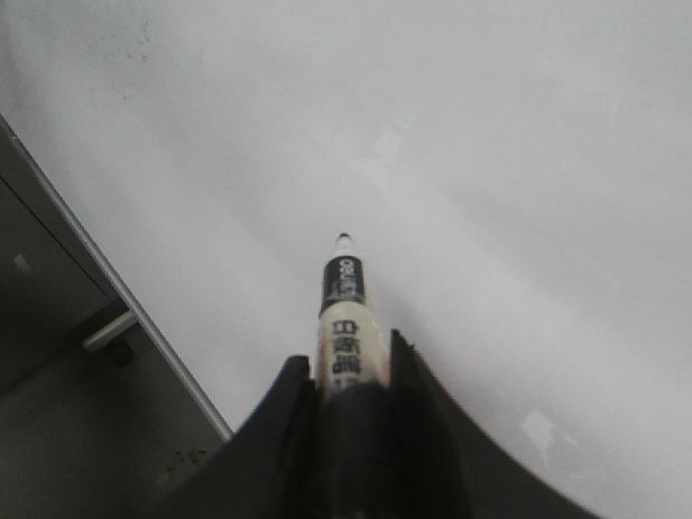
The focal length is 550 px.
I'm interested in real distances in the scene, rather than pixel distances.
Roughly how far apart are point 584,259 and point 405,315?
105 millimetres

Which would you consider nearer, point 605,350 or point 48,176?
point 605,350

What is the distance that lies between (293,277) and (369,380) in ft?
0.886

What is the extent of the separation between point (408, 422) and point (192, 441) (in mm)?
1169

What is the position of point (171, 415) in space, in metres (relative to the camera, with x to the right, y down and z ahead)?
(-0.370, 0.329, 1.185)

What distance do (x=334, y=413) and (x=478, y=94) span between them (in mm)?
199

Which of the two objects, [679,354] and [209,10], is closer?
[679,354]

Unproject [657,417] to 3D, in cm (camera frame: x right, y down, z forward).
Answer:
(12.7, 6.4, 22.9)

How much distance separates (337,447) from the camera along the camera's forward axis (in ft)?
0.259

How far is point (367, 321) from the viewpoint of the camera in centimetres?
14.0

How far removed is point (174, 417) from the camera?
1.181 metres

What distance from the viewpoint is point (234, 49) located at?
0.360 m

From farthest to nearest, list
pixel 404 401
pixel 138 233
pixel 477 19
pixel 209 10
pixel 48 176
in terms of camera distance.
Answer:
1. pixel 48 176
2. pixel 138 233
3. pixel 209 10
4. pixel 477 19
5. pixel 404 401

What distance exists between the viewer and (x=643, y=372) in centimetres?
22.9

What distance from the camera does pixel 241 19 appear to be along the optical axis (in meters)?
0.350

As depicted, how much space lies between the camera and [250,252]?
0.393 m

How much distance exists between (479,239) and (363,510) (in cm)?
20.9

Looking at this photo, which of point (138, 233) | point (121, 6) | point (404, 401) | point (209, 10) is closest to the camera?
point (404, 401)

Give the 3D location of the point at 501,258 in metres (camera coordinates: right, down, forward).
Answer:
(0.074, -0.001, 0.261)

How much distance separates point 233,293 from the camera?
0.418 m

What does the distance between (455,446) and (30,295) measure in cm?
119.2

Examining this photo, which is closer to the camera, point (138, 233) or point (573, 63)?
point (573, 63)

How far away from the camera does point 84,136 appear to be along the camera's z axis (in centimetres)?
53.7
